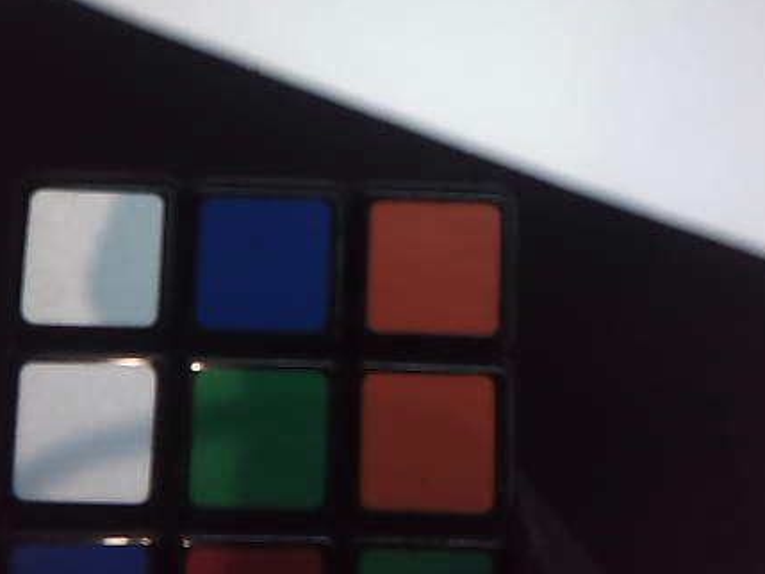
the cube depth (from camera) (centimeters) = 9
